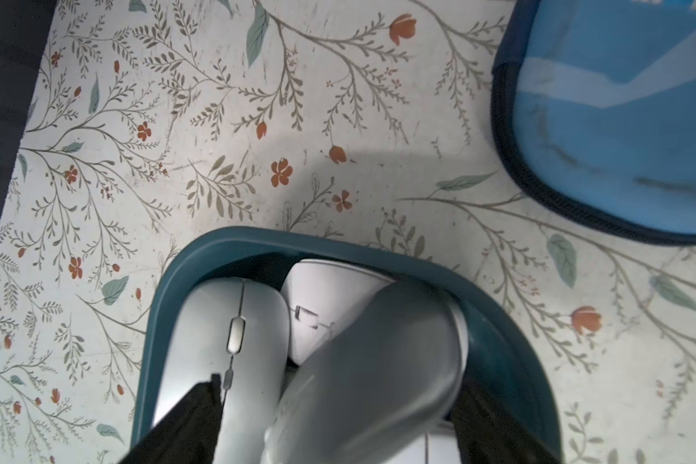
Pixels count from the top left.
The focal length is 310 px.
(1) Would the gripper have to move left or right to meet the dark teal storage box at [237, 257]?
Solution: I'd say left.
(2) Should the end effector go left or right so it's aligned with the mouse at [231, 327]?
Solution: For the mouse at [231, 327], it's left.
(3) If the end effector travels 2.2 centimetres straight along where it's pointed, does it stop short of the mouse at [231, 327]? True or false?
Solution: true
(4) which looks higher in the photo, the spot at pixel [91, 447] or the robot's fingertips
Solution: The robot's fingertips are higher in the photo.
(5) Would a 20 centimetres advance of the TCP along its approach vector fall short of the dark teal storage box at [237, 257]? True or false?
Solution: false
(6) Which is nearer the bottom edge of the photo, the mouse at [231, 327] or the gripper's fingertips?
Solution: The gripper's fingertips are closer to the bottom edge than the mouse at [231, 327].
